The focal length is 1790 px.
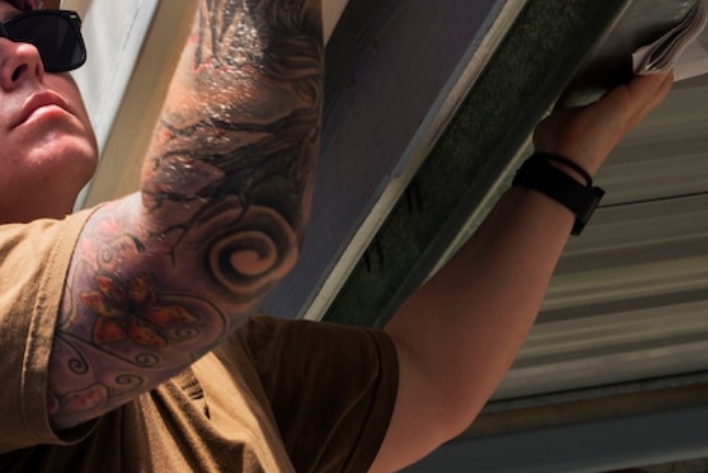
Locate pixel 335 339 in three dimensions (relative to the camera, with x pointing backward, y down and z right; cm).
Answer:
(-239, 14, -2)

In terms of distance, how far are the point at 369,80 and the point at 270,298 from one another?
0.74 metres

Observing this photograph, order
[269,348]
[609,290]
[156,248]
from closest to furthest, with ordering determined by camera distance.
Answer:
[156,248]
[269,348]
[609,290]

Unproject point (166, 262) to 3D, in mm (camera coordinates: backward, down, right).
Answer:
(-1562, 23, -164)

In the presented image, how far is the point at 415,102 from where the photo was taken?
2174 millimetres

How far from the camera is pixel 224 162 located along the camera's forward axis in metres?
1.58

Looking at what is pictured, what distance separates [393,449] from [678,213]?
0.80 meters

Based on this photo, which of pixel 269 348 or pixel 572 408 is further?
pixel 572 408

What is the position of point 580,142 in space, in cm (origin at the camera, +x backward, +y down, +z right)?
(-231, -12, 29)

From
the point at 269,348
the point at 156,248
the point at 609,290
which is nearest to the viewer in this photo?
the point at 156,248

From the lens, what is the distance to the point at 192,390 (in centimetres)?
211

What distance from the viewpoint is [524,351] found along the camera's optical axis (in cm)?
356

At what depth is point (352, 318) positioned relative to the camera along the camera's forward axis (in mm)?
2790

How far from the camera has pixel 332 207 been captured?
2.52 meters

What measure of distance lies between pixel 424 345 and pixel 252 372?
10.6 inches

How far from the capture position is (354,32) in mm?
2349

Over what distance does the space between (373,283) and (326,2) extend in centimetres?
51

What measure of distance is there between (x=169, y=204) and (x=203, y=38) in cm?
18

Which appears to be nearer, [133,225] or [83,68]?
[133,225]

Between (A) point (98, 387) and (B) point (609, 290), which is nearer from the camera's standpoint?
(A) point (98, 387)

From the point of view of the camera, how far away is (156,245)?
1564mm

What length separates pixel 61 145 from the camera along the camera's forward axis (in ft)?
6.67

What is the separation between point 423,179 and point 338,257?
25 centimetres
